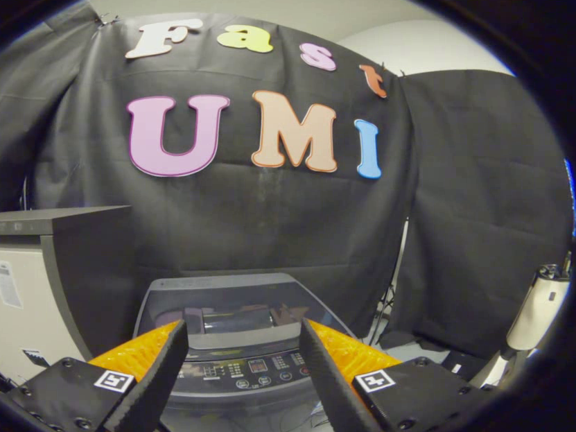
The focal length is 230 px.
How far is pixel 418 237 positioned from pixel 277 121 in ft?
2.544

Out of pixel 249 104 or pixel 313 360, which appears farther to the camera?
pixel 249 104

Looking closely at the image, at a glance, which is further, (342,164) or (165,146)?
(342,164)

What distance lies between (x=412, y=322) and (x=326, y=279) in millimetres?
759

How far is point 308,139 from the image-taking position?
58.6 centimetres

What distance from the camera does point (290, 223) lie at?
0.608 metres

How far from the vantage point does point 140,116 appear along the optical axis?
417 millimetres

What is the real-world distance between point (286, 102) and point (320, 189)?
0.295 metres

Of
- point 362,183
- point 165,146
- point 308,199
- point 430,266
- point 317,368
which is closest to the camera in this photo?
point 317,368

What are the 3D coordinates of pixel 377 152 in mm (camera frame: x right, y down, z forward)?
(317, -255, 727)

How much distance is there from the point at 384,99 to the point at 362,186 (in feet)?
1.527

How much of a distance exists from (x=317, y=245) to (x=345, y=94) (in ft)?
1.906

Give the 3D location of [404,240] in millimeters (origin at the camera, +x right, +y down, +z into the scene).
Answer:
(487, 101, 853)

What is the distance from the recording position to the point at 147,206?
0.460m

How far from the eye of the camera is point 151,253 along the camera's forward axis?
471mm

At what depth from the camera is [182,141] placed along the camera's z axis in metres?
0.473

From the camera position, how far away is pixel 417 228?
0.866 m

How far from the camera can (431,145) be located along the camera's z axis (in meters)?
0.861

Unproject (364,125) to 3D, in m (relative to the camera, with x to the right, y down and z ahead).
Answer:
(0.272, -0.354, 0.693)

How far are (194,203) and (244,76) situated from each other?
42.3cm

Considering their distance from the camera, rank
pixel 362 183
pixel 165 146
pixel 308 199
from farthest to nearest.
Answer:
pixel 362 183, pixel 308 199, pixel 165 146

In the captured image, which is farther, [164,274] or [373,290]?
[373,290]

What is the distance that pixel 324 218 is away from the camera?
650 millimetres
